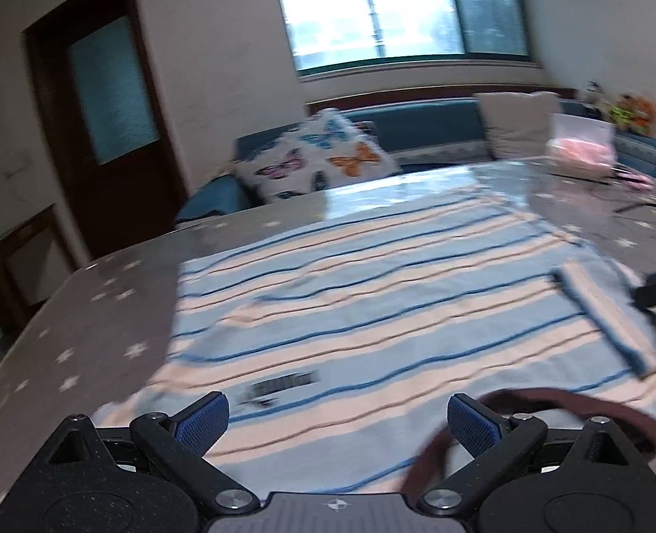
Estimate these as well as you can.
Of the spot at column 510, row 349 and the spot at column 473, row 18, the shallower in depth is the spot at column 510, row 349.
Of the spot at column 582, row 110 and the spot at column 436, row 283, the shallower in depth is the spot at column 436, row 283.
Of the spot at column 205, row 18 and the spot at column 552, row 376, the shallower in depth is the spot at column 552, row 376.
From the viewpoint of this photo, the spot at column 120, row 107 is 7 ft away.
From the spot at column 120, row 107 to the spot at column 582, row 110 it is 10 ft.
